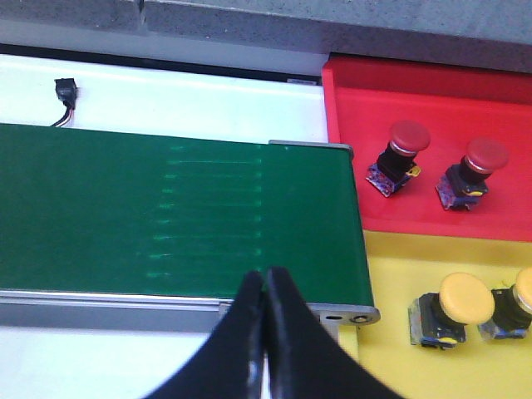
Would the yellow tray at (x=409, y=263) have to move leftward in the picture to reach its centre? Yes
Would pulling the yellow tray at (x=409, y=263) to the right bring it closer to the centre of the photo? No
